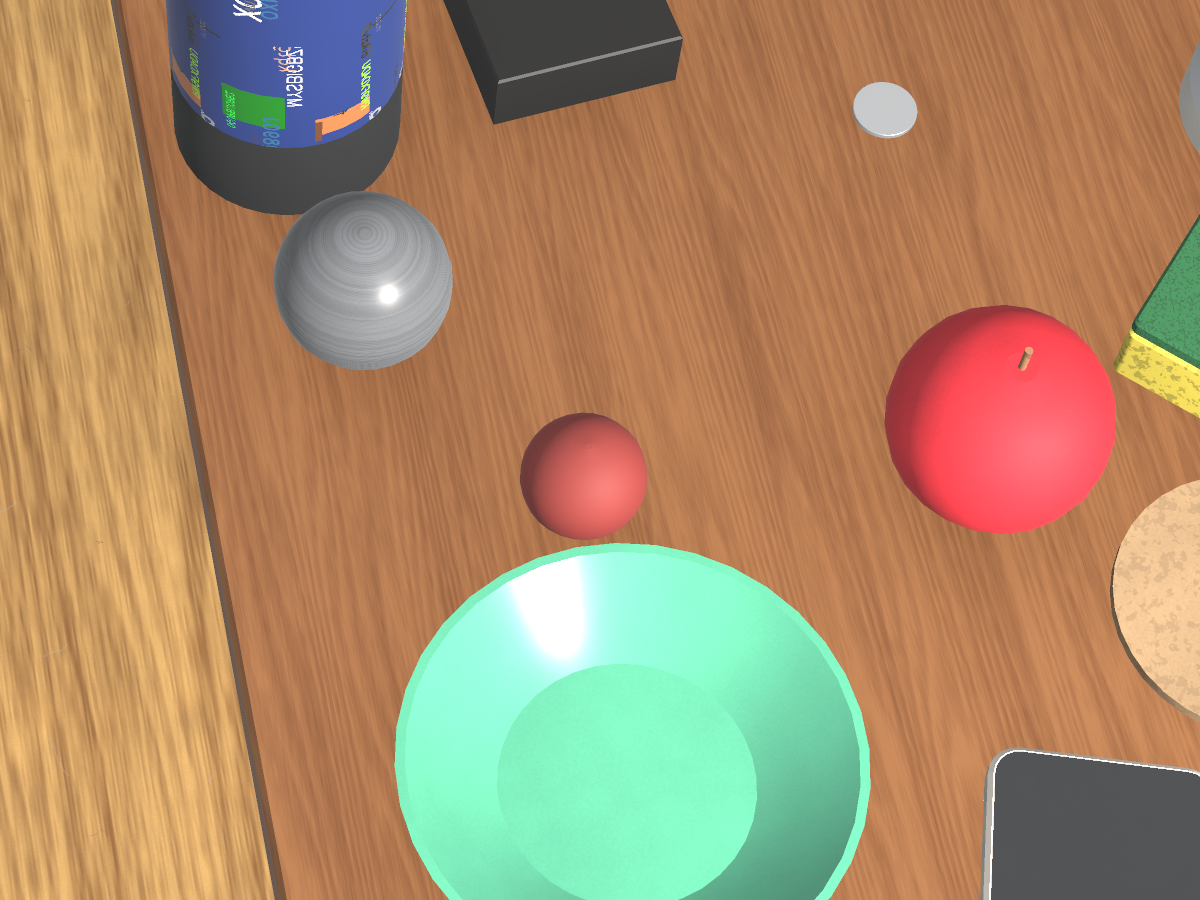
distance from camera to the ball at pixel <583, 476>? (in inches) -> About 36.3 in.
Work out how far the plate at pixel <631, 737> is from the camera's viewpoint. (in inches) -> Roughly 36.2 in from the viewpoint.
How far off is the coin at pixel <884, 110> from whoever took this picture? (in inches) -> 40.9 in or so.
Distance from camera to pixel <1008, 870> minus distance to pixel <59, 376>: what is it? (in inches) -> Looks like -35.1 in.
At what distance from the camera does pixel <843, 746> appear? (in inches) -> I'd estimate 35.6 in.
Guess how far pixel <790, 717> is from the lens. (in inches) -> About 36.1 in from the camera.
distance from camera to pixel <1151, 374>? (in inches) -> Approximately 38.9 in.
